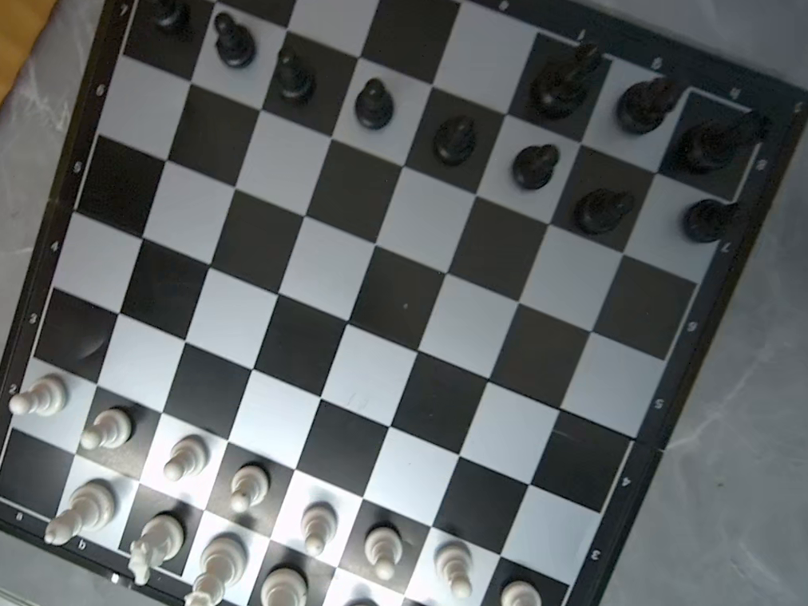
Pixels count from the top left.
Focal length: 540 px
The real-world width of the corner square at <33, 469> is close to 30 mm.
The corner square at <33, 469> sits 245 mm from the camera.
